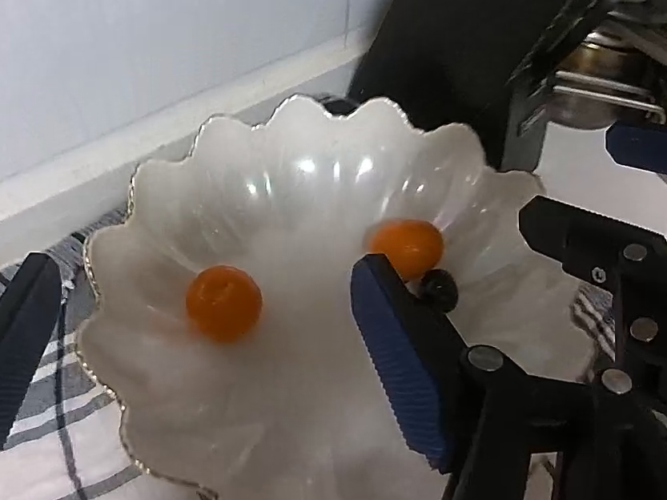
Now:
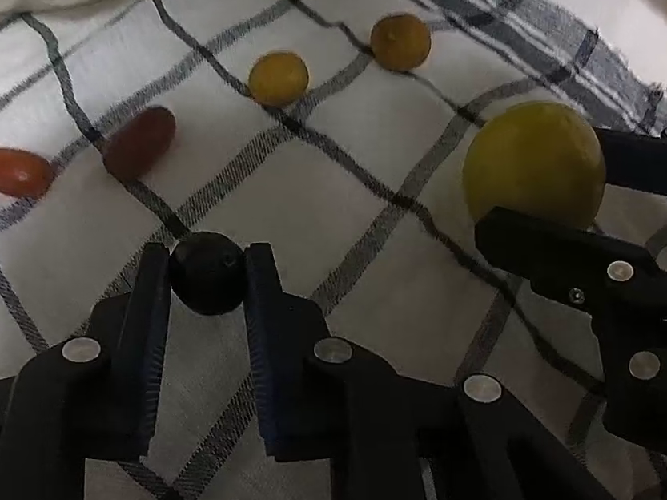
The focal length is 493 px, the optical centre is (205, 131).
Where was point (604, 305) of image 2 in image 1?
on the gripper
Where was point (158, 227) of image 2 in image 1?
out of view
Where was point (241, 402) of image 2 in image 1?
out of view
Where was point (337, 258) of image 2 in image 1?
out of view
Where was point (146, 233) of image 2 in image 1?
out of view
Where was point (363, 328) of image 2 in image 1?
out of view
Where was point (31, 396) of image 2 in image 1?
on the gripper
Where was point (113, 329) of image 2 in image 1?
on the gripper
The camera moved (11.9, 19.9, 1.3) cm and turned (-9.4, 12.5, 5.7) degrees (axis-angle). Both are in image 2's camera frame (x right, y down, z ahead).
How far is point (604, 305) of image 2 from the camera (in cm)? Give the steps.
Same point in image 1: it moves with the camera, so can't triangulate
Estimated depth ≈ 8.0 cm
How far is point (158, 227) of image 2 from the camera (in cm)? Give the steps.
Same point in image 1: out of view, so can't triangulate
Estimated depth ≈ 15.9 cm
